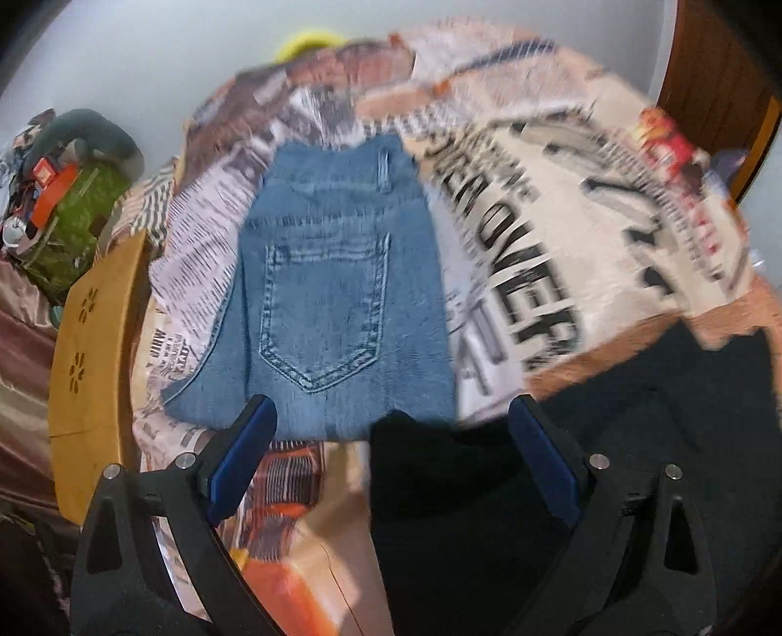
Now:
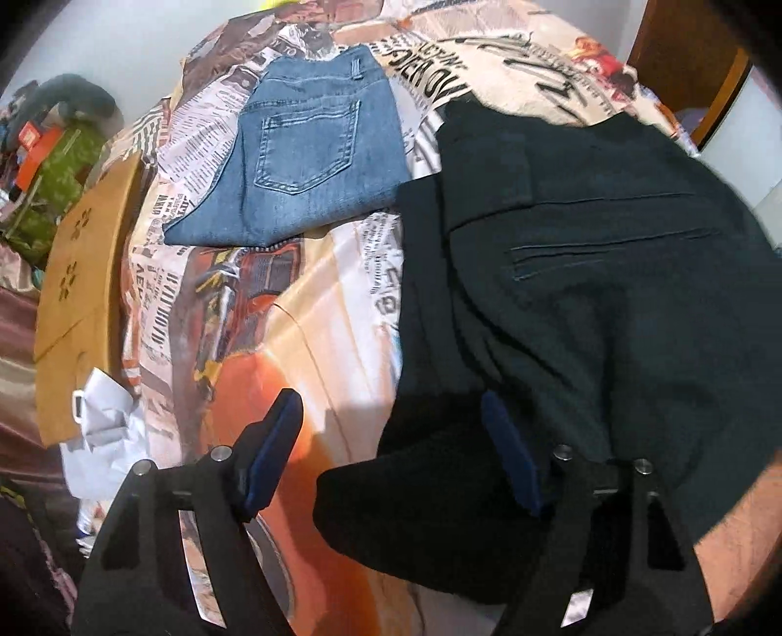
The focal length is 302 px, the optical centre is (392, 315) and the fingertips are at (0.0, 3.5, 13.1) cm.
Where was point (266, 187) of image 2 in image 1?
[274, 367]
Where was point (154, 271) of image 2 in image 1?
[160, 453]
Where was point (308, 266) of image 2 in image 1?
[330, 484]
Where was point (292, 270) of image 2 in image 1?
[312, 482]
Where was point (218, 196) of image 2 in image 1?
[219, 362]
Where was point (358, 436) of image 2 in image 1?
out of view
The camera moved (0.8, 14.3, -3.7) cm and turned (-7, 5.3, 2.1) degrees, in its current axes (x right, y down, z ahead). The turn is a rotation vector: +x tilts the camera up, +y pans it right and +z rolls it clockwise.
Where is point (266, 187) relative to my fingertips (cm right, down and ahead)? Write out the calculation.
In image 1: (274, 367)
Lens distortion: too large to triangulate
Estimated depth ≈ 25.7 cm
Right of the camera ≈ -12.3 cm
Down from the camera ≈ -12.5 cm
From the fingertips = (right, down, depth) - fingertips = (-12.3, -12.5, 25.7) - (0.0, 3.5, 13.1) = (-12.3, -16.0, 12.6) cm
Between the fingers? no
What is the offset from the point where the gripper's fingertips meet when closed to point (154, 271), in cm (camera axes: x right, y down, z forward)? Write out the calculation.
In image 1: (160, 453)
Lens distortion: too large to triangulate
Estimated depth ≈ 20.9 cm
Right of the camera ≈ -21.8 cm
Down from the camera ≈ -4.0 cm
From the fingertips = (right, down, depth) - fingertips = (-21.8, -4.0, 20.9) - (0.0, 3.5, 13.1) = (-21.8, -7.5, 7.8) cm
Between the fingers? no
